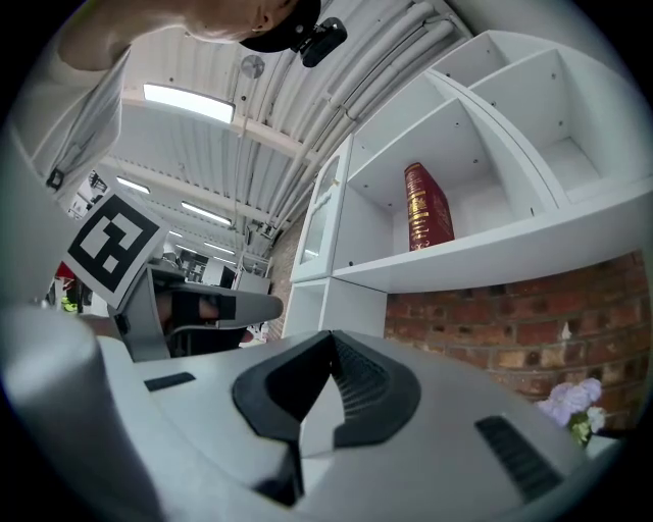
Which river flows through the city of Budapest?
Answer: The Danube
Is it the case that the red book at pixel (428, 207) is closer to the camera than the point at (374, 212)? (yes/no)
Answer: Yes
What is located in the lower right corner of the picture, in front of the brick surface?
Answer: It is a bunch of pale purple and white flowers with some green leaves.
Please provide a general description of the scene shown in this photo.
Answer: The photo shows an indoor space viewed through a wide-angle lens, with a gripper in the foreground and a white shelving unit holding a dark red book on the right. A brick surface and some flowers appear below the shelves, while part of a person is visible at the upper left. Bright ceiling lights and exposed pipes run overhead, and a black and white square marker stands out on the left.
